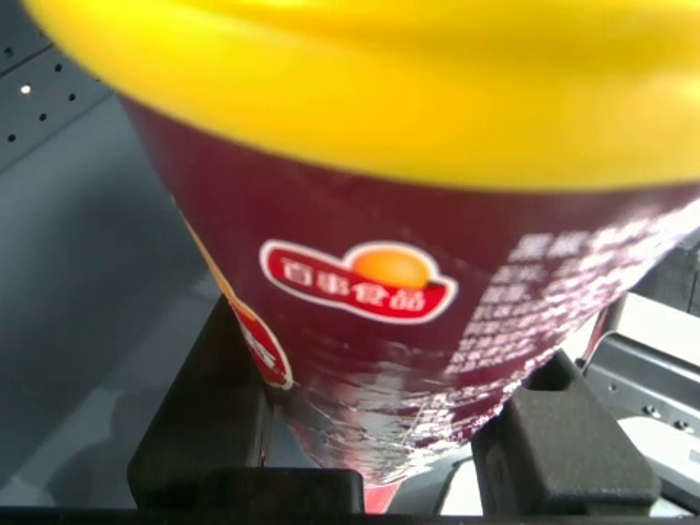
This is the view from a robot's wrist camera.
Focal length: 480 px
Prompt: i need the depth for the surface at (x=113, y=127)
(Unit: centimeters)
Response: Maybe 34.5 cm.

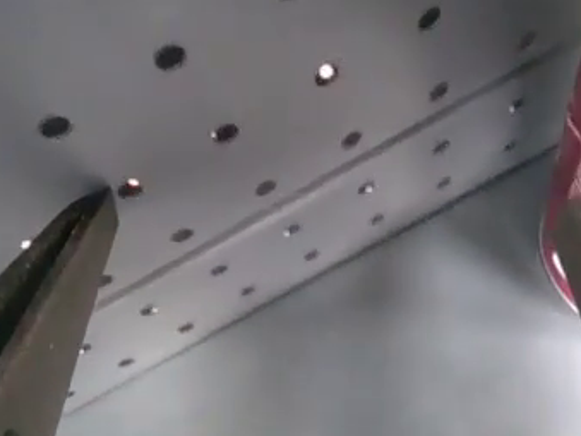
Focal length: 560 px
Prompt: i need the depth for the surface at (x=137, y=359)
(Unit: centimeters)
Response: Maybe 19.4 cm.

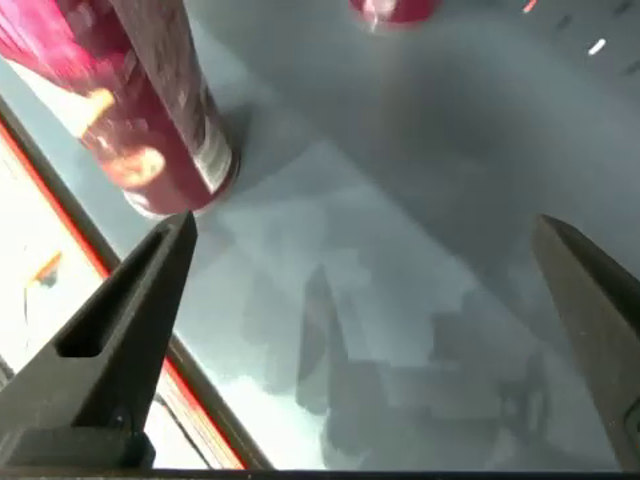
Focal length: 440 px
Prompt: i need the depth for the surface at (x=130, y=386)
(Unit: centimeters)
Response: Maybe 8.2 cm.

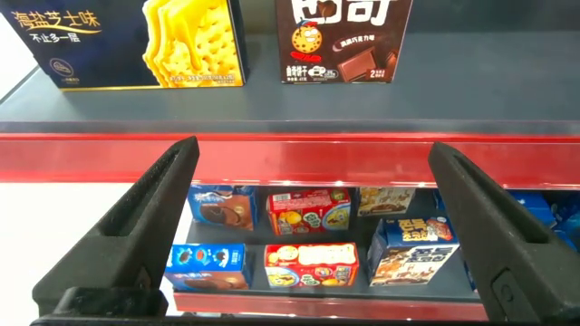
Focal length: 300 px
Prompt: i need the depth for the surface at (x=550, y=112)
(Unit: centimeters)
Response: Maybe 20.6 cm.

